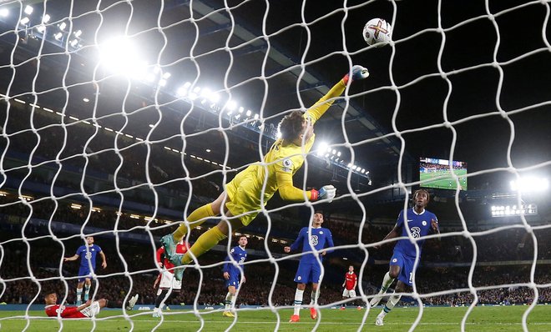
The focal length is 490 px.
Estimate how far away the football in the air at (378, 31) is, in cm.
405.5
